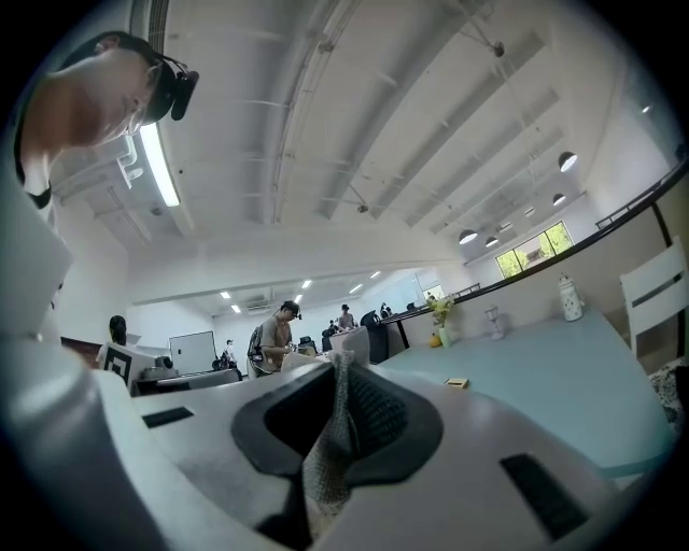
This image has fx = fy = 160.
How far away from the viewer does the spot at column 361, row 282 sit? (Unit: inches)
213.5 in.
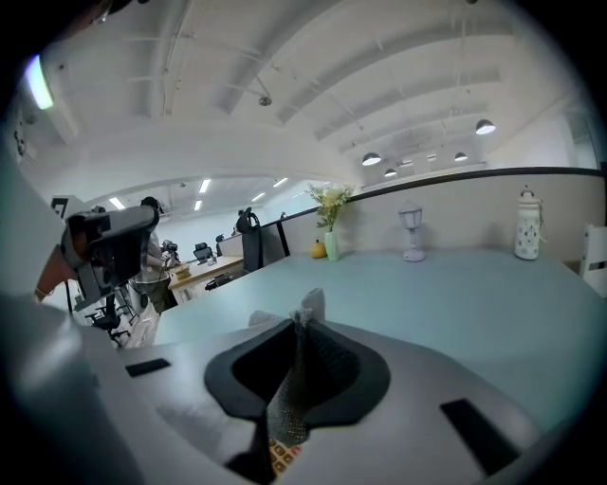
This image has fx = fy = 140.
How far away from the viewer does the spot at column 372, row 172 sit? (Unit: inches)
223.4 in.
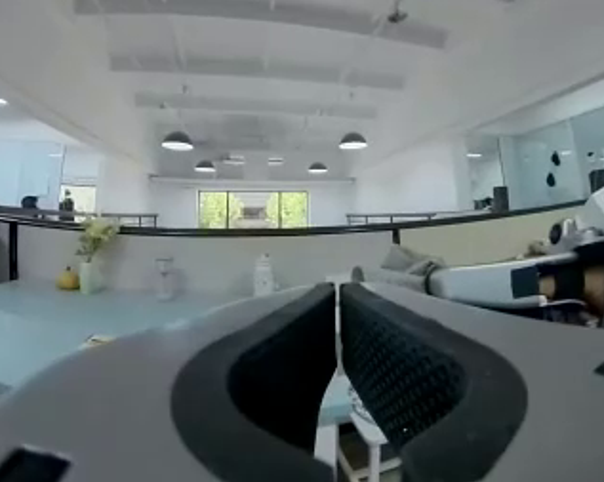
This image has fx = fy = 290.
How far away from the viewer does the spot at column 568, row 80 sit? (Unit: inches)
76.6 in.
